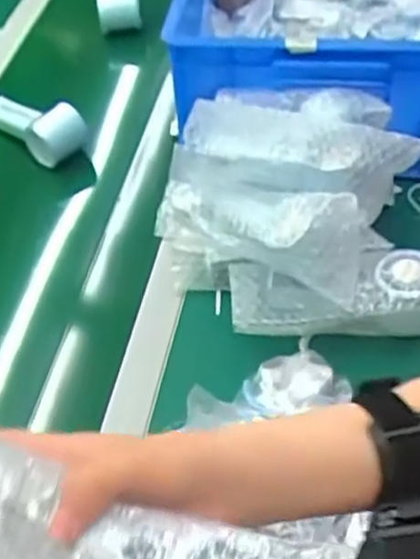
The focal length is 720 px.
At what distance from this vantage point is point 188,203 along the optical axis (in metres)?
0.748

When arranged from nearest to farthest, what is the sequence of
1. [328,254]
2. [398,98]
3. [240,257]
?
[328,254] < [240,257] < [398,98]

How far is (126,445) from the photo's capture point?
1.098 ft

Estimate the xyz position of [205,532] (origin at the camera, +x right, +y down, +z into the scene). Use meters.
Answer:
(-0.002, 0.107, 0.297)

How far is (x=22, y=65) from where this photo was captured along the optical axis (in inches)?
61.15

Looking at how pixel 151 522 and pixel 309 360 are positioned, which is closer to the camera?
pixel 151 522

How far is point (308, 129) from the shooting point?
2.248 ft

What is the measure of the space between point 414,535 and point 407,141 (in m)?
0.419

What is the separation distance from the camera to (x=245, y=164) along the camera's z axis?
0.679 meters

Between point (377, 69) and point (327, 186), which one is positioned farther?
point (377, 69)

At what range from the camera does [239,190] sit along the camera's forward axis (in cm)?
70.7

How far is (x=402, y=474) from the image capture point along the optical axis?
0.353 meters

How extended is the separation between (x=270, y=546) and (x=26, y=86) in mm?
1463

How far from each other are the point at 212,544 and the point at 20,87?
1.464m

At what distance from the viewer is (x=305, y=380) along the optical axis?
2.064 ft

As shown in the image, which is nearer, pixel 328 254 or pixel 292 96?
pixel 328 254

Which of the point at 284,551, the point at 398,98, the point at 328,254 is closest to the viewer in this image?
the point at 284,551

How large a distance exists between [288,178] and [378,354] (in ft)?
0.609

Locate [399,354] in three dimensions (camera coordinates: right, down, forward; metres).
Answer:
(0.180, 0.072, 0.691)

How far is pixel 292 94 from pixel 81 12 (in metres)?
0.858

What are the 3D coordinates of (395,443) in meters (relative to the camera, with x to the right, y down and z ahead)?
(0.090, 0.080, 0.349)

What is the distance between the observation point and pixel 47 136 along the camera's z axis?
843mm

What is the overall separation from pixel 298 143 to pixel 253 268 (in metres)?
0.121
